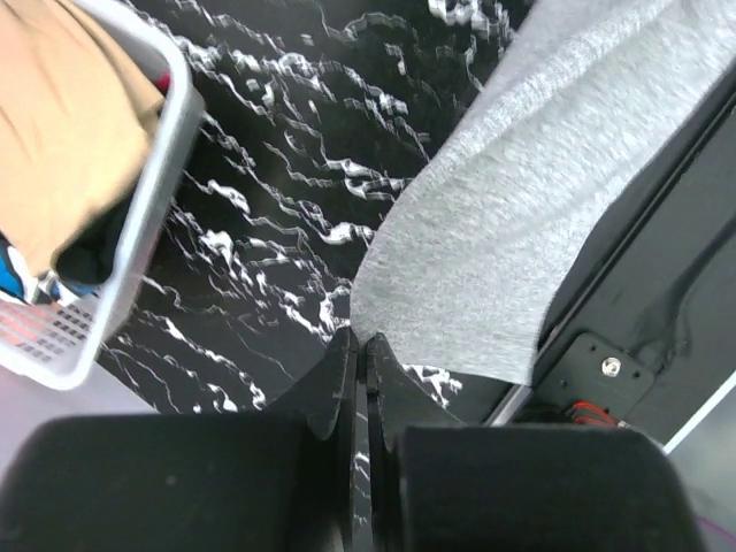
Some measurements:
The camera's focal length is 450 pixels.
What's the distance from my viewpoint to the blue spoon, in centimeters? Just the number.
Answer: Not visible
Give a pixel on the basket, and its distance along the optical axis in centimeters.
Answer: x=138, y=219, 38.3 cm
